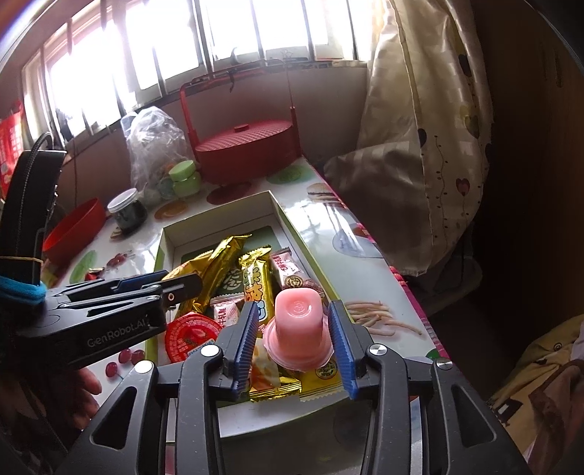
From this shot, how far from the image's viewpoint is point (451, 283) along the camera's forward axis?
1.672ft

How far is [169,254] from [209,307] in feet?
0.367

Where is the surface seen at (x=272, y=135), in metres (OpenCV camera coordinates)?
(-0.036, -0.186, 0.383)

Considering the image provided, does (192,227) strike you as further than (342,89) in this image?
No

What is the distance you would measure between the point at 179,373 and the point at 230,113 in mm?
604

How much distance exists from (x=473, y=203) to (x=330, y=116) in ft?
1.488

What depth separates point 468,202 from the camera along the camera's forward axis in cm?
40.8

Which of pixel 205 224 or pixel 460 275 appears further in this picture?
pixel 460 275

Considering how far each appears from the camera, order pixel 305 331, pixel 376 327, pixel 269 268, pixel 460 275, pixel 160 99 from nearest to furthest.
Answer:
pixel 305 331, pixel 376 327, pixel 269 268, pixel 160 99, pixel 460 275

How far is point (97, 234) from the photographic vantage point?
38.2cm

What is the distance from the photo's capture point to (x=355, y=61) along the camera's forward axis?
1.659ft

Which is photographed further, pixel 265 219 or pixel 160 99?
pixel 160 99

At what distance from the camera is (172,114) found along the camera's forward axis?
483 mm

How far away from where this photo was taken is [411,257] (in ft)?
1.594

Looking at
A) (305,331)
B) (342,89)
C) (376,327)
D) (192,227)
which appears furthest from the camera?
(342,89)

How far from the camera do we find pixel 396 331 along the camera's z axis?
150 millimetres

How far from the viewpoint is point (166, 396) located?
57 mm

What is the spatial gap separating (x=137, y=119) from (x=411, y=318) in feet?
1.881

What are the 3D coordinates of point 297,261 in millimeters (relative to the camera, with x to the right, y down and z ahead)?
(5, 24, 227)

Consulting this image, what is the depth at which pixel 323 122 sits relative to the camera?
594 mm

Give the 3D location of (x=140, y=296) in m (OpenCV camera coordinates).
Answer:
(-0.086, 0.032, 0.104)

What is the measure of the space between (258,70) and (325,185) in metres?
0.412

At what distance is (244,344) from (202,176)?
0.424 m
